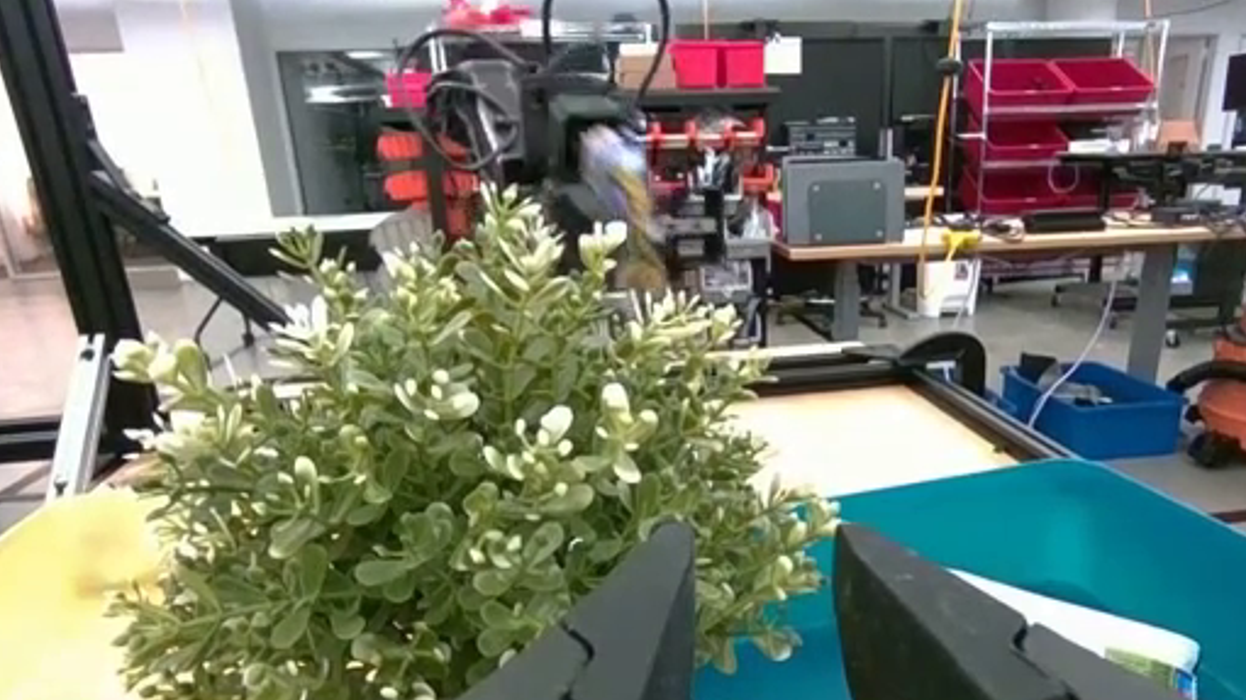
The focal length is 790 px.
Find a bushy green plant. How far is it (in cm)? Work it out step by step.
Position in the image: (410, 496)
Edge pixels: (151, 494), (729, 415)
Size in pixels = sqrt((729 - 151)^2 + (494 - 415)^2) = 583 px
Physical size ≈ 13.4 cm
Distance = focal length * physical size / size in pixels = 790 * 13.4 / 583 = 18.2 cm
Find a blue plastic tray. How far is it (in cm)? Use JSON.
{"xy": [1052, 525], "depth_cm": 42.6}
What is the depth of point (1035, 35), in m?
3.531
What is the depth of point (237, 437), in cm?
16.4
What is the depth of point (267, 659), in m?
0.159
